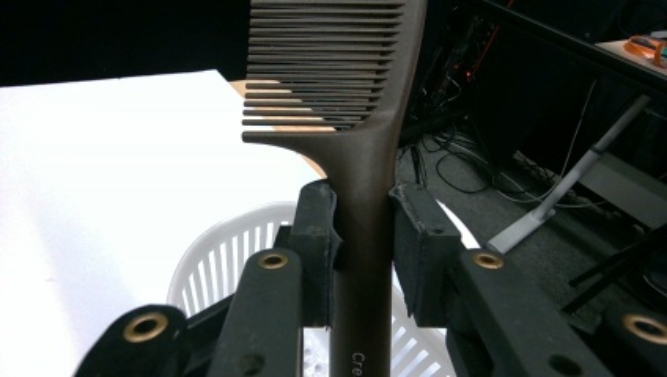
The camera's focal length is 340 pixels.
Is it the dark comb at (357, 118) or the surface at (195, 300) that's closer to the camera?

dark comb at (357, 118)

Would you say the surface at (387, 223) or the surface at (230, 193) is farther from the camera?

surface at (230, 193)

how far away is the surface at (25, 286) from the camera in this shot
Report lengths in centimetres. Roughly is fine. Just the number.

21

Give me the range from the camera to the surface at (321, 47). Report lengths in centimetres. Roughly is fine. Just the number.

8

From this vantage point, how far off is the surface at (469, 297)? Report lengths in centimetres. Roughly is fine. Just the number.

6

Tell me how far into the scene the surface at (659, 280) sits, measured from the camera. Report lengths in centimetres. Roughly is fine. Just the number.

73

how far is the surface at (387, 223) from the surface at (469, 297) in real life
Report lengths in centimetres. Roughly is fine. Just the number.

3

